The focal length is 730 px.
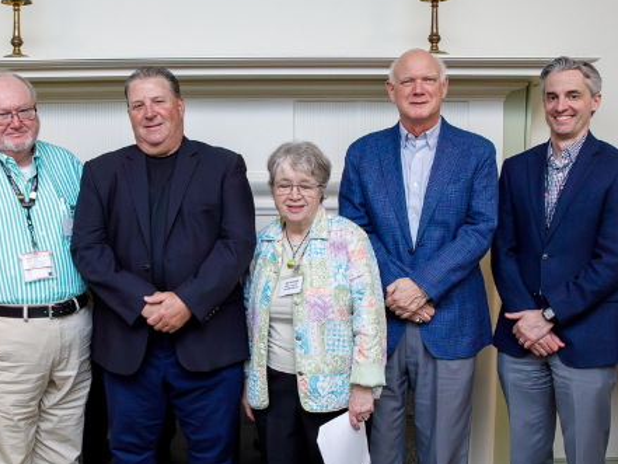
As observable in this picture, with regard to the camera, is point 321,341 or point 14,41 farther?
point 14,41

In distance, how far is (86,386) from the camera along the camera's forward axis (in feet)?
8.04

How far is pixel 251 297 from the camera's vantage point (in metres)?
2.32

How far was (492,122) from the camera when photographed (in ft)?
10.3

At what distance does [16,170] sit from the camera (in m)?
2.28

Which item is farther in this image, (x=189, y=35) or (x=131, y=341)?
(x=189, y=35)

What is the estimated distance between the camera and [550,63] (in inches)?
102

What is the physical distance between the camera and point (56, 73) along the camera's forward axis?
271 centimetres

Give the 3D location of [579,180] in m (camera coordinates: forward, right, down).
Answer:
(2.43, 0.84, -0.16)

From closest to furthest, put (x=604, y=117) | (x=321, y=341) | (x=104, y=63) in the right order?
(x=321, y=341) → (x=104, y=63) → (x=604, y=117)

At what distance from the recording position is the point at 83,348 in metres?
2.37

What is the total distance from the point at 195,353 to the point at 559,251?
1.21 meters

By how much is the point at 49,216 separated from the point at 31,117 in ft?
1.06

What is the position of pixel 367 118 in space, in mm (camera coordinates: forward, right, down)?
(3115, 235, -470)

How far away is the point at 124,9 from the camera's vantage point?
9.96 ft

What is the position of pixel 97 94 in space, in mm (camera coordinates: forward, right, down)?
(2909, -865, -560)

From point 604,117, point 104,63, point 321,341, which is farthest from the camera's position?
point 604,117

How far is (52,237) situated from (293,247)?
78 centimetres

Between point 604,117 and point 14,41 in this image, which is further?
point 604,117

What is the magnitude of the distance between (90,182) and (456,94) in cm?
157

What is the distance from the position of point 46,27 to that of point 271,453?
2.00m

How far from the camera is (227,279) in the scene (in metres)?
2.23

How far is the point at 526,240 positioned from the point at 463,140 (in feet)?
1.29
